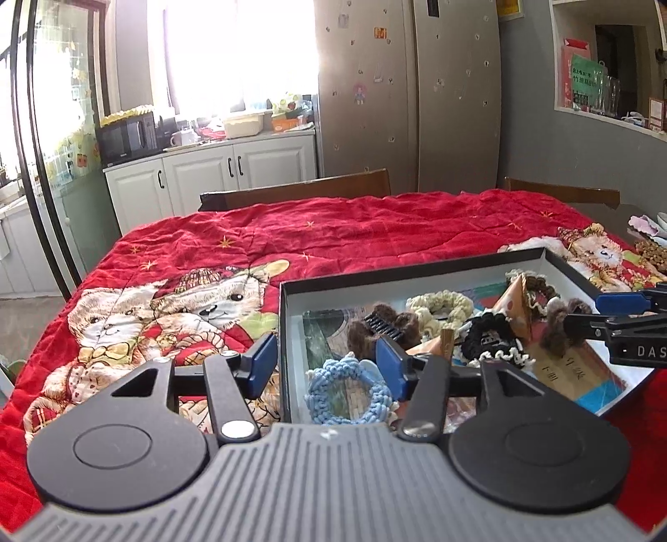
the spot at pixel column 94, row 225 rearward offset from the spot at pixel column 448, row 63: 47 cm.
real distance the spot at pixel column 357, row 126 to the spot at pixel column 236, row 292: 113 cm.
more distant: the spot at pixel column 234, row 57 or the spot at pixel column 236, row 292: The spot at pixel column 234, row 57.
deeper of the spot at pixel column 135, row 186 and the spot at pixel column 404, row 91: The spot at pixel column 135, row 186.
direct distance the spot at pixel column 94, row 225–the spot at pixel column 448, row 63: 222 cm.
the spot at pixel column 234, row 57–the spot at pixel column 404, row 91 distance: 126 cm.
depth at the spot at pixel column 357, row 126: 124 cm.
